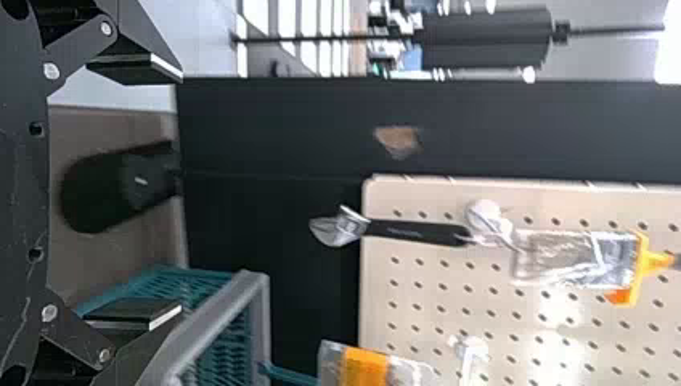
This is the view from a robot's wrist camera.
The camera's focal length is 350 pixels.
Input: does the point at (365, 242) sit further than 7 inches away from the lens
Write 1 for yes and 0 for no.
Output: 1
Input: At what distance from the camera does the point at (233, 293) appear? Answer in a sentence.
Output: The camera sees the point at (233, 293) at a depth of 14.6 inches.
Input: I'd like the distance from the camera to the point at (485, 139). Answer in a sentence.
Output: The scene depth at the point at (485, 139) is 17.1 inches.
